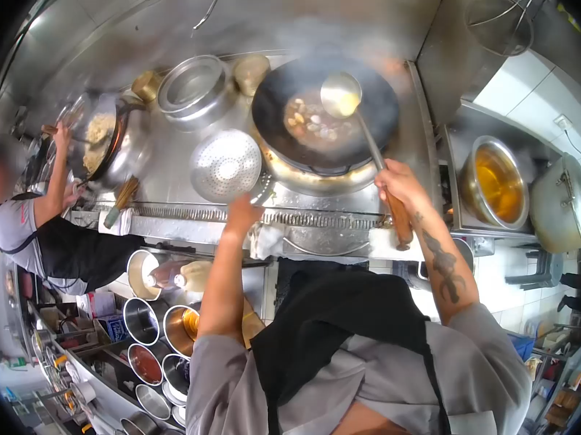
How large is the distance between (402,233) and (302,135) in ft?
1.502

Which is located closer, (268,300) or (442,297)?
(442,297)

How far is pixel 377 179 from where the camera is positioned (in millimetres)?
402

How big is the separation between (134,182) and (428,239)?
110.2cm

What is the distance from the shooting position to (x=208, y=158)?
75.1cm

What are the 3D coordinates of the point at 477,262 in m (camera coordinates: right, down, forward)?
(1.194, 0.281, 1.026)

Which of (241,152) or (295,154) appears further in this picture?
(241,152)

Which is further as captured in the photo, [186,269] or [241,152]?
[241,152]

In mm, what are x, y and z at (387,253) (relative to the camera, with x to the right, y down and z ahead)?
(306, 112, 649)

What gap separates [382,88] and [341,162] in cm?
31.1

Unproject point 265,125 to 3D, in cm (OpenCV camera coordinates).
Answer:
(-7.8, -28.9, 65.5)

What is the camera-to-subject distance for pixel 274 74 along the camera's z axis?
63.5 centimetres

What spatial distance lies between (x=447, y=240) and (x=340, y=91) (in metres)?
0.543

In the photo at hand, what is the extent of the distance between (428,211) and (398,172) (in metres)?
0.090

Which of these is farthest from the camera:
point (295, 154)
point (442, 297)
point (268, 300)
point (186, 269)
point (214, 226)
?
point (268, 300)

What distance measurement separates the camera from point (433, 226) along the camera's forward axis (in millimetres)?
328

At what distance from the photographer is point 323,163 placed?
25.25 inches

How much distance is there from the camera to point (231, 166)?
762mm

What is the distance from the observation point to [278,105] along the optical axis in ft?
2.202

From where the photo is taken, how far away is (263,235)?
2.108 feet

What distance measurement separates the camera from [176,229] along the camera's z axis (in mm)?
728

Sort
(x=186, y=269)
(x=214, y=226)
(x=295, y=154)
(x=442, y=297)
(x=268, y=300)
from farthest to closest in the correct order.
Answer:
(x=268, y=300), (x=214, y=226), (x=295, y=154), (x=186, y=269), (x=442, y=297)

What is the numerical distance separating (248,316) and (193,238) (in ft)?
1.451
